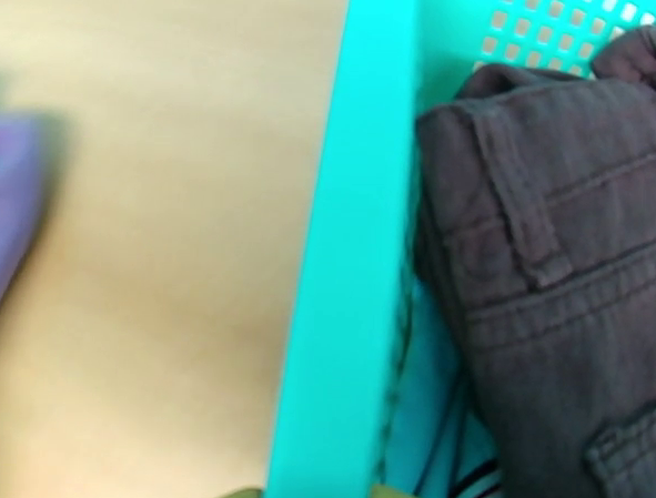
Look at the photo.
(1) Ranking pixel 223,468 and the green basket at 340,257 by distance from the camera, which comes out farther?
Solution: pixel 223,468
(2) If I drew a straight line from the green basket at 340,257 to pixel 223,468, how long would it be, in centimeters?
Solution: 12 cm
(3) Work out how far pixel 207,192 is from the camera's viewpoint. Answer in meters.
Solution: 0.20 m
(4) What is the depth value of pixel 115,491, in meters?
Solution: 0.15 m
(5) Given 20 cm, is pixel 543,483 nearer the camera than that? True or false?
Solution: true
